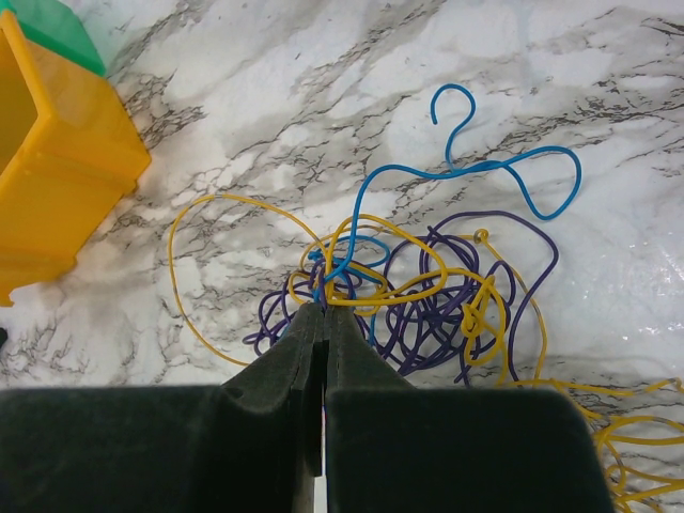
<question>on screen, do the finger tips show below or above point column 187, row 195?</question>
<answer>Below.</answer>
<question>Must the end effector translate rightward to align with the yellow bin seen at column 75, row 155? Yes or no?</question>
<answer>no</answer>
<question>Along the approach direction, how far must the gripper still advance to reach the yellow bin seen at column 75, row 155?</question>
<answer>Roughly 14.5 cm.</answer>
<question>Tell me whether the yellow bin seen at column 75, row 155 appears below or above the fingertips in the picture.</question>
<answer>Above.</answer>
